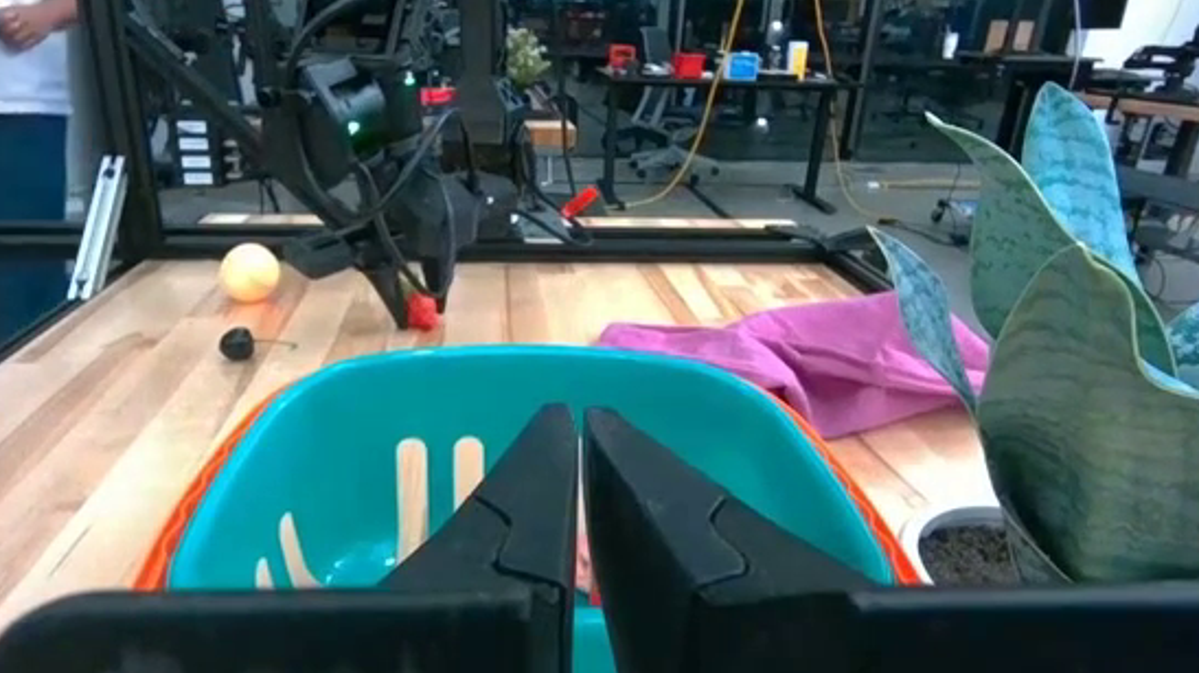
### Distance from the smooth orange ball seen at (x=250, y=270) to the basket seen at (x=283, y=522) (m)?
0.387 meters

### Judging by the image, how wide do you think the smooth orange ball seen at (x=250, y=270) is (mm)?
50 millimeters

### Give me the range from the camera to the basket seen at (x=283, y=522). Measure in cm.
29.2 centimeters

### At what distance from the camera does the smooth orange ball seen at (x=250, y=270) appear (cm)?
62.9 centimeters

